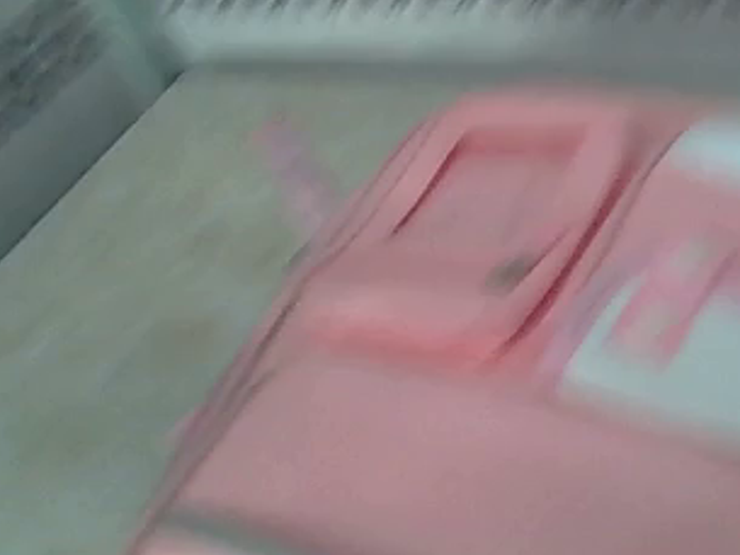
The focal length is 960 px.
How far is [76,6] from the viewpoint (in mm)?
879

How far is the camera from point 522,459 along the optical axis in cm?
31.6

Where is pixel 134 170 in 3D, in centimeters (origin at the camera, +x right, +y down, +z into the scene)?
(-18.6, -8.4, 79.9)

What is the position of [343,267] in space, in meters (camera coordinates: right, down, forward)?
(-0.011, -0.004, 0.421)

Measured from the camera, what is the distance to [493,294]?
14.58 inches

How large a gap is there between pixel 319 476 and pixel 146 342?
1.042 ft

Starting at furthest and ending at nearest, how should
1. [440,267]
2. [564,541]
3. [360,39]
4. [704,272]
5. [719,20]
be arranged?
[360,39]
[719,20]
[440,267]
[704,272]
[564,541]

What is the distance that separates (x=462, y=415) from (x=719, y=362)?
0.306 ft

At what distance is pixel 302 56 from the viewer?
0.850 metres

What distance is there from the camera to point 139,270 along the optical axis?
69.5 centimetres

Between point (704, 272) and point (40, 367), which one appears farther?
point (40, 367)

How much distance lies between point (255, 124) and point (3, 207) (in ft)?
0.750

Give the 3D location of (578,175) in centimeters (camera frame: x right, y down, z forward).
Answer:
(9.1, -4.4, 41.3)

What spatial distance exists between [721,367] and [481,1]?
0.458 m

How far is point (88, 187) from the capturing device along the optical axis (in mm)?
805

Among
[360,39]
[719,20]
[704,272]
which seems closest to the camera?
[704,272]

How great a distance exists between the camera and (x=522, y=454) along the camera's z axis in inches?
12.50

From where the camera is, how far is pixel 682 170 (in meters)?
0.399

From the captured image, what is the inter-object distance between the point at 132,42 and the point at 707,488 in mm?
756

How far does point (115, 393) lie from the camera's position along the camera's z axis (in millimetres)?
605

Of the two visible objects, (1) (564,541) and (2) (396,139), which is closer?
(1) (564,541)

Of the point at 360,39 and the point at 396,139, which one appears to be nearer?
the point at 396,139

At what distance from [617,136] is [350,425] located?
18.0cm
